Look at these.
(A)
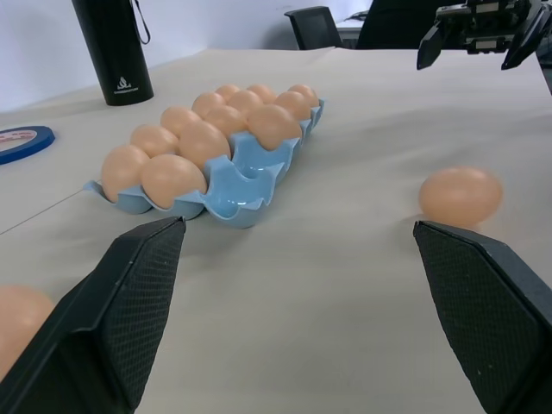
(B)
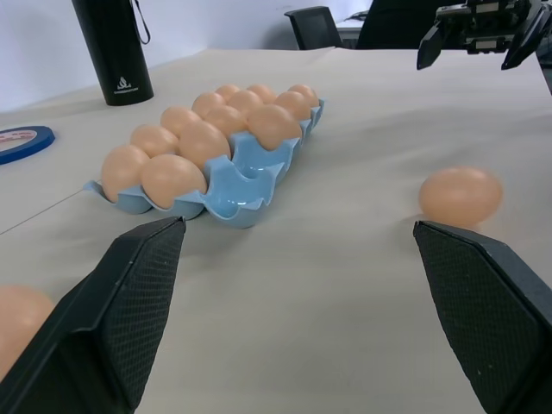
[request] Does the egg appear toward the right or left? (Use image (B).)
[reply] left
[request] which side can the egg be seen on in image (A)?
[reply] left
